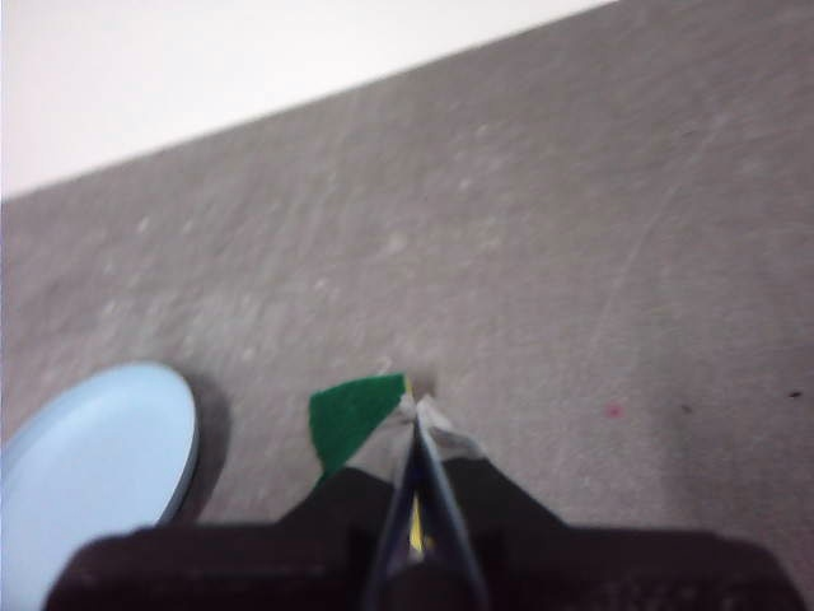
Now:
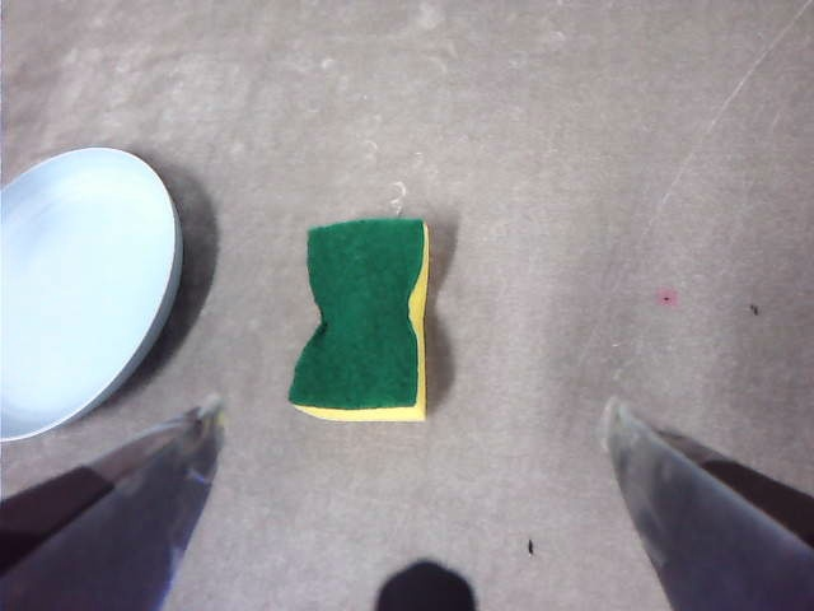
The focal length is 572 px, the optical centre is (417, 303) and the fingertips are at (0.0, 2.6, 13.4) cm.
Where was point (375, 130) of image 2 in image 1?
[362, 323]
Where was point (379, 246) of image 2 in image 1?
[369, 398]
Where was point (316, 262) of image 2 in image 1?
[316, 421]
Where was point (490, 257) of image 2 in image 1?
[465, 402]
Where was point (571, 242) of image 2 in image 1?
[528, 381]
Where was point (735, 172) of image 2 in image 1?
[644, 311]
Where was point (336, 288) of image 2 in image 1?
[335, 438]
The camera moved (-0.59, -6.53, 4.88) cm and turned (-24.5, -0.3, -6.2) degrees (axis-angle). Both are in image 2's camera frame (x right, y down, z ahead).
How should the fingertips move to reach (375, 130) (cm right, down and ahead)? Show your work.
Match in image 1: (362, 323)
Lens distortion: small
Without the rotation = (362, 323) rotated by (24.5, 0.3, 6.2) degrees = (373, 60)
Disparity in y = 60 − 130 = -70 px
Pixels from centre = 60 − 303 = -243 px
Depth = (focal length × move down − pixels from centre × move ahead) ÷ disparity = (572 × (-6.53) − (-243) × 4.88) ÷ (-70) = (-3735.16 − (-1185.84)) ÷ (-70) = -2549.32 ÷ (-70) = 36.4 cm
Right of the camera = (x − centre x) × depth ÷ focal length = (375 − 417) × 36.4 ÷ 572 = -2.7 cm
Down from the camera = (y − centre y) × depth ÷ focal length = (130 − 303) × 36.4 ÷ 572 = -11.0 cm
From the fingertips = (right, down, depth) − fingertips = (-2.7, -11.0, 36.4) − (0.0, 2.6, 13.4) = (-2.7, -13.6, 23.0) cm
Between the fingers? no
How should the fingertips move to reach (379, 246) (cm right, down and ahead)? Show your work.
Match in image 1: (369, 398)
Lens distortion: small
Without the rotation = (369, 398) rotated by (24.5, 0.3, 6.2) degrees = (374, 144)
Disparity in y = 144 − 246 = -102 px
Pixels from centre = 144 − 303 = -159 px
Depth = (focal length × move down − pixels from centre × move ahead) ÷ disparity = (572 × (-6.53) − (-159) × 4.88) ÷ (-102) = (-3735.16 − (-775.92)) ÷ (-102) = -2959.24 ÷ (-102) = 29.0 cm
Right of the camera = (x − centre x) × depth ÷ focal length = (379 − 417) × 29.0 ÷ 572 = -1.9 cm
Down from the camera = (y − centre y) × depth ÷ focal length = (246 − 303) × 29.0 ÷ 572 = -2.9 cm
From the fingertips = (right, down, depth) − fingertips = (-1.9, -2.9, 29.0) − (0.0, 2.6, 13.4) = (-1.9, -5.5, 15.6) cm
Between the fingers? no
